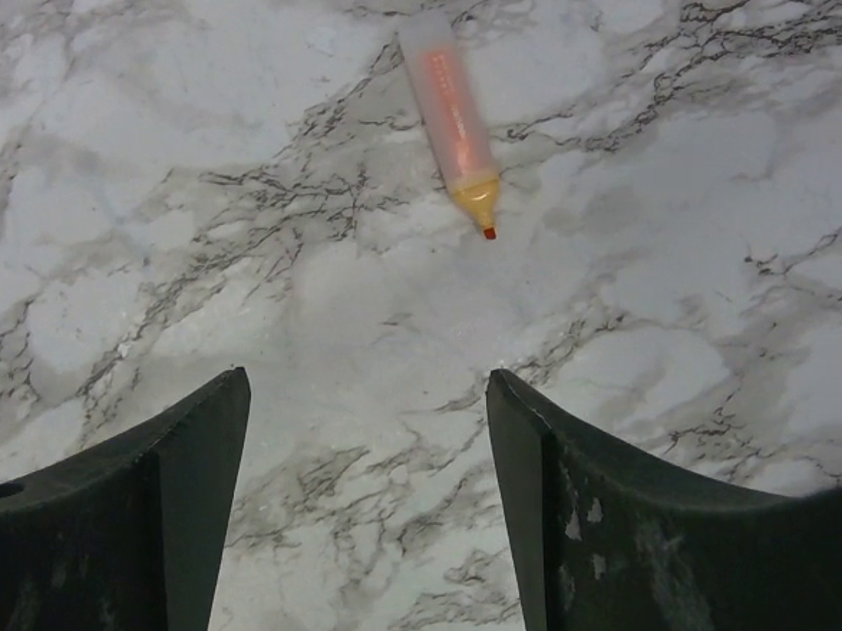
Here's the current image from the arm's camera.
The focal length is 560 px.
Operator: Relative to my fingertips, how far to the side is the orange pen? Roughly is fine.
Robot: 35 mm to the right
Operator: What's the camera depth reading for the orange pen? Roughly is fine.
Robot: 253 mm
